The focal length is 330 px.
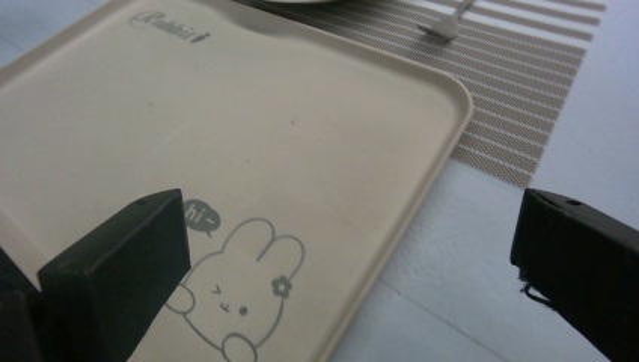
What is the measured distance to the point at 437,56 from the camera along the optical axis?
27.0 cm

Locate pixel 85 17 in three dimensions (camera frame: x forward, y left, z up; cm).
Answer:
(33.6, 24.2, 16.9)

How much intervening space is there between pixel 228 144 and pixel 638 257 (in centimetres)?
22.1

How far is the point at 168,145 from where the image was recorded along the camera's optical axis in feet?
0.799

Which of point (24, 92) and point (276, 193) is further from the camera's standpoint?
point (24, 92)

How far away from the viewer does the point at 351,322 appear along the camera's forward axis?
169mm

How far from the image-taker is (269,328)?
0.170 meters

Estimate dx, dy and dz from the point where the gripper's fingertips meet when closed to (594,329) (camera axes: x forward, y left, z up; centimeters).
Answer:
(-4.3, -5.0, -2.5)

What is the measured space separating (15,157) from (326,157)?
24.2cm

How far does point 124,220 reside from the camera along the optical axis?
0.072 meters

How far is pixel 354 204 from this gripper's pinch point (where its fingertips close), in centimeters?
9.2

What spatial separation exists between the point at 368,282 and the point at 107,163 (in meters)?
0.205

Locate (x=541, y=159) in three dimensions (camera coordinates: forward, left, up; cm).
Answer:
(20.9, -14.3, 1.4)

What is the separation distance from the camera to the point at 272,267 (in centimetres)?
18.7

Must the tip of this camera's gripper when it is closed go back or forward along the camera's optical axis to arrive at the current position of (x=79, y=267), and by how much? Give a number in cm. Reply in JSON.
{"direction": "back", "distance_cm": 5.7}

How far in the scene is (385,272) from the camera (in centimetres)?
18.1

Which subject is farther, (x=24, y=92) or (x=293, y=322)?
(x=24, y=92)

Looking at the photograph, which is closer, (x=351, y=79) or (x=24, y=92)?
(x=351, y=79)

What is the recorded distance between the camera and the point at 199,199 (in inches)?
8.50

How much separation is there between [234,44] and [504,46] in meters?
0.234

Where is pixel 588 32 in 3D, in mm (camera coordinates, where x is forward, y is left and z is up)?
(269, -223, 122)

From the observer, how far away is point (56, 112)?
275 mm

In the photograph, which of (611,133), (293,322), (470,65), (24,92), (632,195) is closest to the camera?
(293,322)

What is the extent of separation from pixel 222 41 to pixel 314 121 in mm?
138

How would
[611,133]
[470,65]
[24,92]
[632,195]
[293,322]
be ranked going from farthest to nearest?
[24,92], [470,65], [611,133], [632,195], [293,322]

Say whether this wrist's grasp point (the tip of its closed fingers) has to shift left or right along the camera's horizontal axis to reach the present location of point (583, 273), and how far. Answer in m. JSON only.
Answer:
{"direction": "right", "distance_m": 0.049}

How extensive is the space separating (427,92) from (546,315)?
0.524ft
